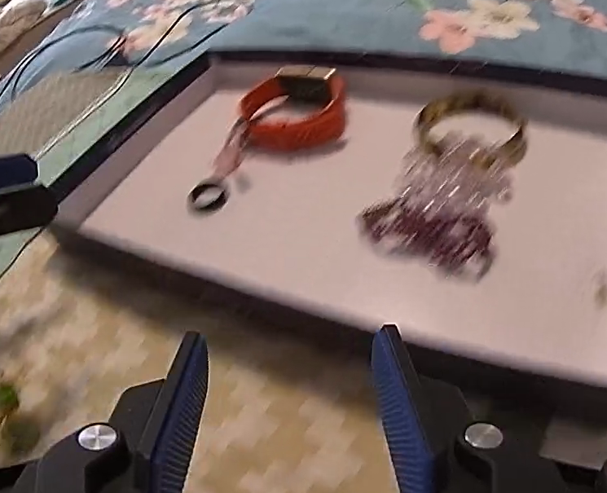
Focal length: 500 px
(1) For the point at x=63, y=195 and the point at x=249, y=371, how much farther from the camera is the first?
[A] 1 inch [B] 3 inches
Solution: [B] 3 inches
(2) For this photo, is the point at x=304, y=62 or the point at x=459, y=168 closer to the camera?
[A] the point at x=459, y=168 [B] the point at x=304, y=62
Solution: [A] the point at x=459, y=168
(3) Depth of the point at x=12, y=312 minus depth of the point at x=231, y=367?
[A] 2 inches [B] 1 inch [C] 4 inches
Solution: [A] 2 inches
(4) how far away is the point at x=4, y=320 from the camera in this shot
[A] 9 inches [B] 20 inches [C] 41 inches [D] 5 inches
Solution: [A] 9 inches
